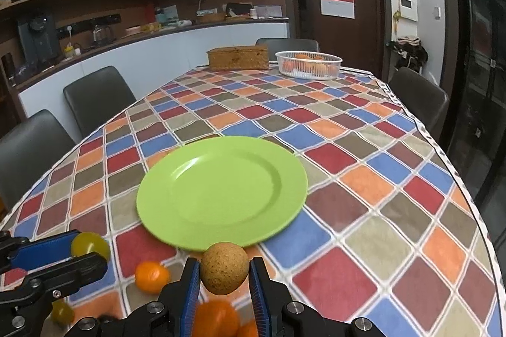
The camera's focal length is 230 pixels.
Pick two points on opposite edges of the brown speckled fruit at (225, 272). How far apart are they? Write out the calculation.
Actual span: about 2.8 cm
Edges: (225, 242), (225, 295)
Span in the image = 295 - 242 = 53 px
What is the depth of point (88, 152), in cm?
47.0
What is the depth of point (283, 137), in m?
0.394
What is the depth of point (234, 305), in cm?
19.2
